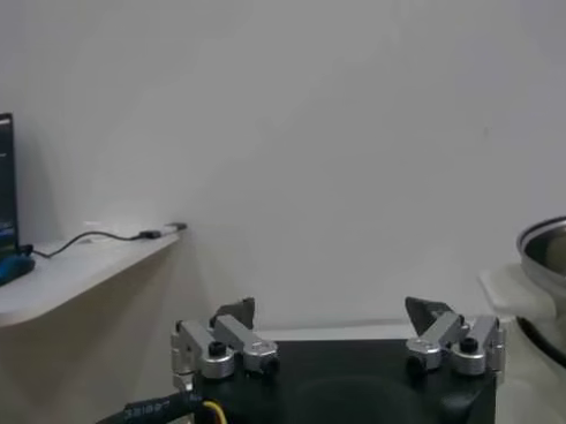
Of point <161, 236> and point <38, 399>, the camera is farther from point <38, 399>.
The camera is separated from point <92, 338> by 32.3 inches.
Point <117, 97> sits 28.4 inches from the camera.
